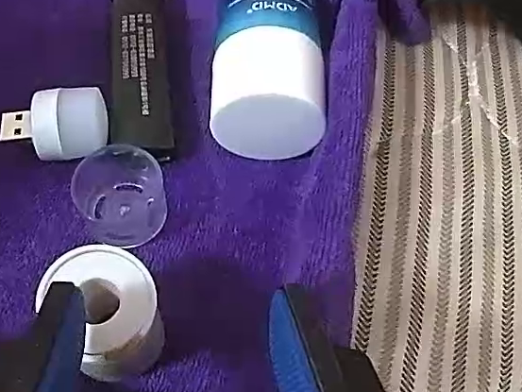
If the USB light tows the blue-white bottle located at (x=270, y=62) behind it, which way is the pair heading in the image, right or left? Left.
Of left or right, which half of the picture contains the USB light? Left.
